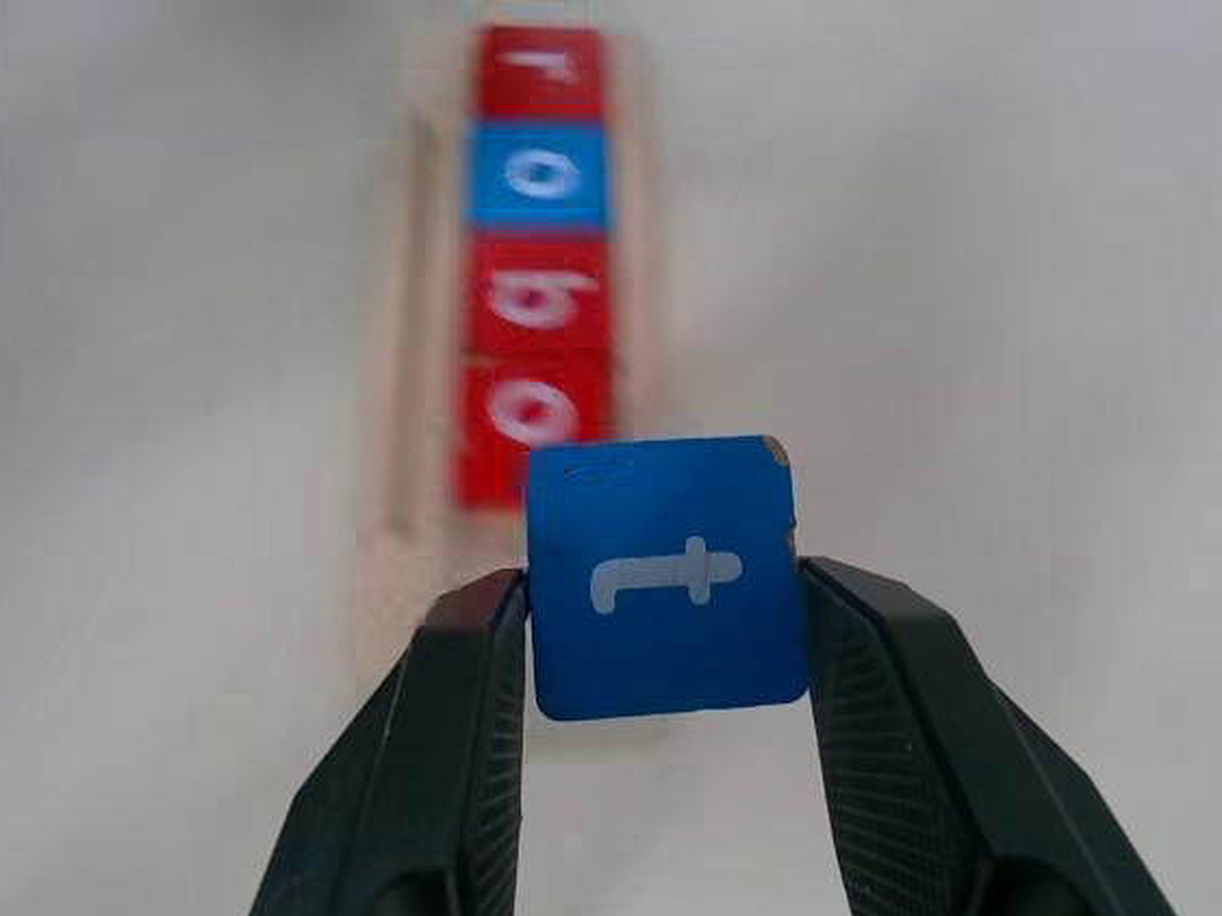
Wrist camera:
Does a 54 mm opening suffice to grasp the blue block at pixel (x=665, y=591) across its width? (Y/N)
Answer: Y
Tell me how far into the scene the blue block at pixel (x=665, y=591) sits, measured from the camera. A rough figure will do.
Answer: 99 mm
